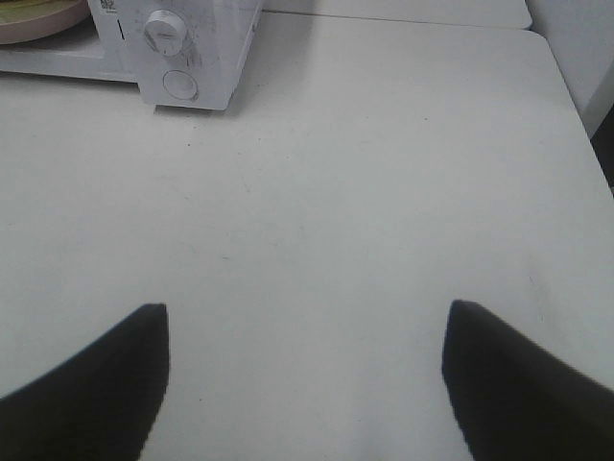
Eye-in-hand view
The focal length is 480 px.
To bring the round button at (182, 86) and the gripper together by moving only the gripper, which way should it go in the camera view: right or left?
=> Left.
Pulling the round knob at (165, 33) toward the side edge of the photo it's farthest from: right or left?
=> Right.
